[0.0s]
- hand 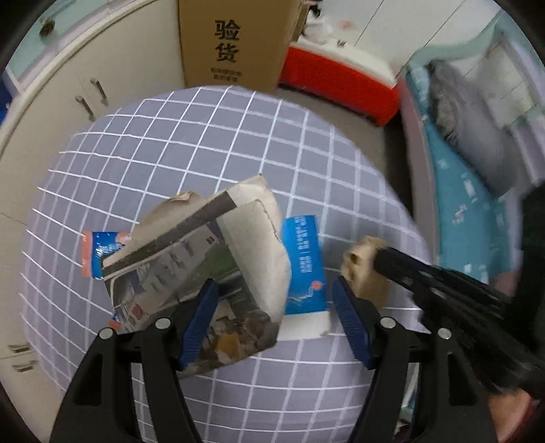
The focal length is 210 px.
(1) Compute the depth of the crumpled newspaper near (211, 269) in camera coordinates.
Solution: Roughly 4.7 in.
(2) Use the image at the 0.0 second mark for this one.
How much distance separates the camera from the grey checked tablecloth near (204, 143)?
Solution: Roughly 8.5 in.
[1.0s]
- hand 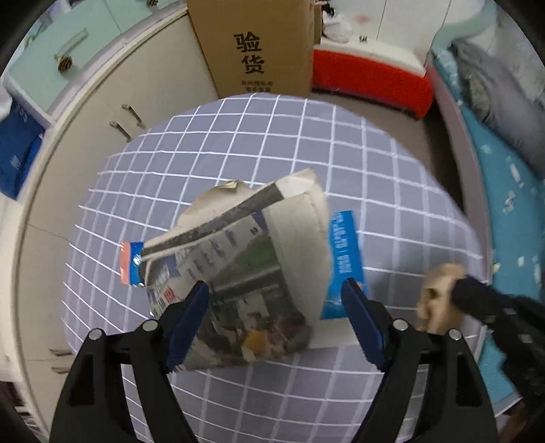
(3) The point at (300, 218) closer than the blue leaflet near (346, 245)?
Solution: Yes.
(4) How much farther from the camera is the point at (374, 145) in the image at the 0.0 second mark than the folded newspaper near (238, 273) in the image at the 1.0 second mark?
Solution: 43.2 in.
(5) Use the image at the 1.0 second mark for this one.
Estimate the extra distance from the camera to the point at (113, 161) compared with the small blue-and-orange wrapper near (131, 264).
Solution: Roughly 2.6 in.
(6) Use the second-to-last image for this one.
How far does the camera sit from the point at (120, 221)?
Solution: Roughly 7.1 in.
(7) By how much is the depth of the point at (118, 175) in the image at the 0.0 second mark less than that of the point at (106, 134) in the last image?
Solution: 8.6 in.
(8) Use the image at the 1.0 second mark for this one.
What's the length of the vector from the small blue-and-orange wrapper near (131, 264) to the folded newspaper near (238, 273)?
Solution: Roughly 6.1 in.
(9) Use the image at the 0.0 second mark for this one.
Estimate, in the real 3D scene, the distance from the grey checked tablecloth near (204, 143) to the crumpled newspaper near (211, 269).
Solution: Roughly 6.4 in.
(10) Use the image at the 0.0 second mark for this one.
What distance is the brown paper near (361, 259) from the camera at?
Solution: Roughly 5.9 in.
